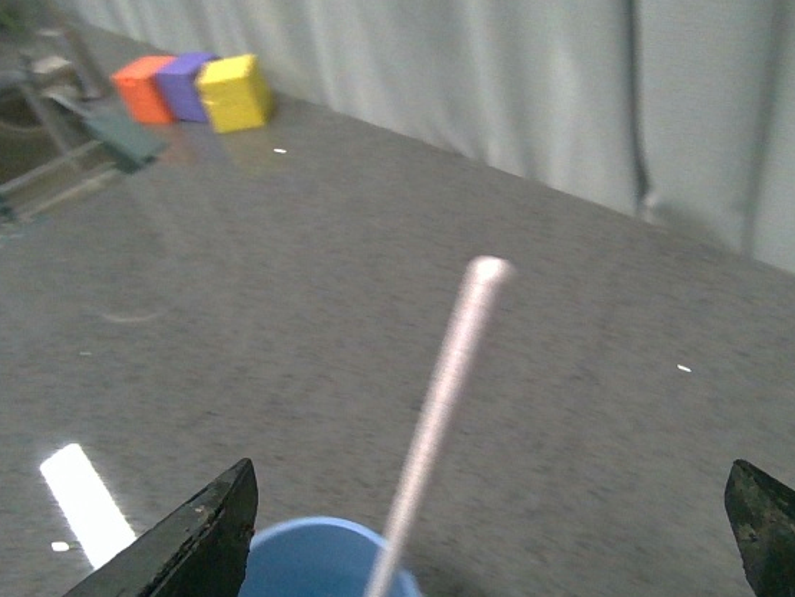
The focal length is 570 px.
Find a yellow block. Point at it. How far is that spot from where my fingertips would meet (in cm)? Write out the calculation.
Where the fingertips would meet: at (477, 475), depth ≈ 10.0 cm
Yellow block: at (236, 95), depth ≈ 64.6 cm
Ahead = object depth − fingertip depth = 64.6 − 10.0 = 54.6 cm
Right of the fingertips ≈ -23.1 cm
Down from the fingertips ≈ -30.9 cm
Distance = √(ahead² + right² + down²) = √(54.6² + (-23.1)² + (-30.9)²) = 66.9 cm
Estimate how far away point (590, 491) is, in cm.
29.9
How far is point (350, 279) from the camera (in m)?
0.46
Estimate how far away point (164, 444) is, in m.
0.37
